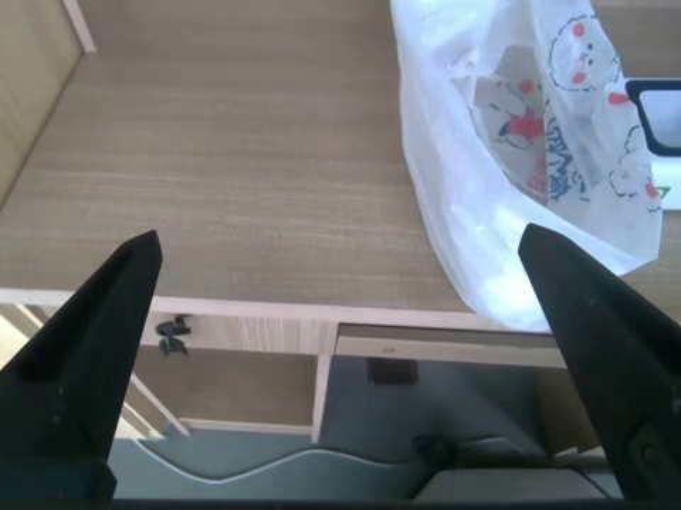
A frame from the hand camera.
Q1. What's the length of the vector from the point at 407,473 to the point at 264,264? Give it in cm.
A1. Taking depth into account, the point at 407,473 and the point at 264,264 are 73.4 cm apart.

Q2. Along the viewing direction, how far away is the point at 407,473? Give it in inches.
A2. The distance between the lens and the point at 407,473 is 37.6 in.

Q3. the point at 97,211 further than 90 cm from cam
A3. nope

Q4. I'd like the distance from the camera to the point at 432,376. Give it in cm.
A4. The camera is separated from the point at 432,376 by 107.5 cm.

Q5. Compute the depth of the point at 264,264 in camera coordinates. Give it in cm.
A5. The camera sees the point at 264,264 at a depth of 39.1 cm.

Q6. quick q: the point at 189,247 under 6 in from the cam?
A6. nope

